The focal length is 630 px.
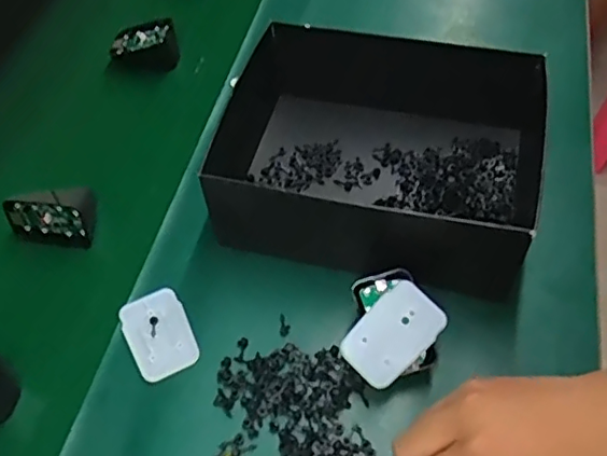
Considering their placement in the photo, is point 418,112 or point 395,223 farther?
point 418,112

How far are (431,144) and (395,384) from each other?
229mm

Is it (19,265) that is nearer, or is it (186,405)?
(186,405)

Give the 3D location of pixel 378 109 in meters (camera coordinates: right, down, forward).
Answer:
(0.069, -0.109, 0.584)

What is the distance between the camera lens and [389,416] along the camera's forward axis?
16.76 inches

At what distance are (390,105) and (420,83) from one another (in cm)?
3.7

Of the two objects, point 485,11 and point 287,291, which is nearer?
point 287,291

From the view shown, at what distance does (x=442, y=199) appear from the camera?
505 millimetres

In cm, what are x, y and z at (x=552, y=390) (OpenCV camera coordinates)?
(14.1, 9.2, 35.9)

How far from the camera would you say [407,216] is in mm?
418

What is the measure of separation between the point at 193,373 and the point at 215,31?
527 mm

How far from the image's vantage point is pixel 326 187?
0.54 metres

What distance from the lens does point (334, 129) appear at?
578mm

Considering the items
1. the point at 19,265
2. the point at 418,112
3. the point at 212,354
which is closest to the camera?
the point at 212,354

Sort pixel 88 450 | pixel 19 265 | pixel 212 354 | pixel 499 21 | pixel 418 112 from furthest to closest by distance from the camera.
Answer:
pixel 499 21, pixel 418 112, pixel 19 265, pixel 212 354, pixel 88 450

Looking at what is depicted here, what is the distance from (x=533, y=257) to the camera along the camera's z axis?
1.520 feet

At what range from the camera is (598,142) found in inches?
54.83

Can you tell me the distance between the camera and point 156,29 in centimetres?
65.2

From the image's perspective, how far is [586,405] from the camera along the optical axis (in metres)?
0.35

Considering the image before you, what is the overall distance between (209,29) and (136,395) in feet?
1.79

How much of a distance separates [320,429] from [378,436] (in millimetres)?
38

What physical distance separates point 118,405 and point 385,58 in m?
0.35

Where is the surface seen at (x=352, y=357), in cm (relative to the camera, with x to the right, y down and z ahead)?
(3.3, 8.6, 42.2)
